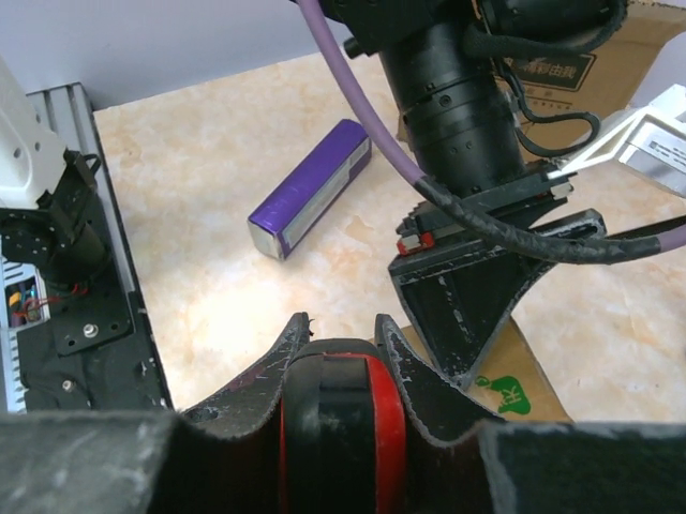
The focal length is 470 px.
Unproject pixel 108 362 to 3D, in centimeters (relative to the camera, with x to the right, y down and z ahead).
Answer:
(-22.4, 10.1, 44.9)

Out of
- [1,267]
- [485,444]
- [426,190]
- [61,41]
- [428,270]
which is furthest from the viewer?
[61,41]

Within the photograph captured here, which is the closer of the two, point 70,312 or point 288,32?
point 70,312

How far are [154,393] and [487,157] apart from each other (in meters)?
0.366

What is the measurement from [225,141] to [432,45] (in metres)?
0.434

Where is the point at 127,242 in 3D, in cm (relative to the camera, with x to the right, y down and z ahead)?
(-24.2, -1.6, 52.8)

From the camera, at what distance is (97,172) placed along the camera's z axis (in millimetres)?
579

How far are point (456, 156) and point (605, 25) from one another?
90mm

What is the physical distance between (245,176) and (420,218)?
0.379 metres

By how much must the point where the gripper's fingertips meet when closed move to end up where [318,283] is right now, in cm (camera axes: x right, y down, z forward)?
(-2.7, 0.7, 35.1)

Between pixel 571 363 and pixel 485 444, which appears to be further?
pixel 571 363

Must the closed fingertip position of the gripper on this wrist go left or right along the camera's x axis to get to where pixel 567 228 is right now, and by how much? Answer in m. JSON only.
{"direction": "right", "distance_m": 0.097}

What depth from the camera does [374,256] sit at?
0.519 metres

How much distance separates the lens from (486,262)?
0.220m

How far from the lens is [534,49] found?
217 mm

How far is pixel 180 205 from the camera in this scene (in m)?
0.555

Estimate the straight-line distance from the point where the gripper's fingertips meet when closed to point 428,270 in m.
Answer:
0.085

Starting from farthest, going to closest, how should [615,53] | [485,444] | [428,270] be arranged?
[615,53] > [428,270] > [485,444]

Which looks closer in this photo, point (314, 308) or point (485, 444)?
point (485, 444)

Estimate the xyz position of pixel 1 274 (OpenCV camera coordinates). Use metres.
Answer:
(-0.363, 0.019, 0.502)

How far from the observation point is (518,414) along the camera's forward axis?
9.97 inches

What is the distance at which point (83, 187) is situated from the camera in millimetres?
418

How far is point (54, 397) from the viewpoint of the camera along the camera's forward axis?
1.399ft

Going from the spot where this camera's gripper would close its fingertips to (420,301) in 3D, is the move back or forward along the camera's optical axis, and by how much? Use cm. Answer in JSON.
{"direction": "forward", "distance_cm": 8.5}

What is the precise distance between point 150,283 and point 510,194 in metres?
0.401

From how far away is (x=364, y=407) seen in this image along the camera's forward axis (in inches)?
3.10

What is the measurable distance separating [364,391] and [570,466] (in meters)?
0.055
